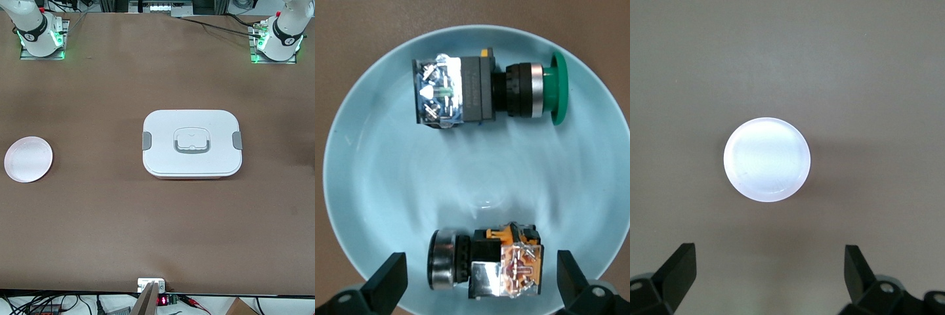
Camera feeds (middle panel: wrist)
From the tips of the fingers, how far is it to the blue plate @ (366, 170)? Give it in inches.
3.7
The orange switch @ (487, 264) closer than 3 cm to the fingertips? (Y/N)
Y
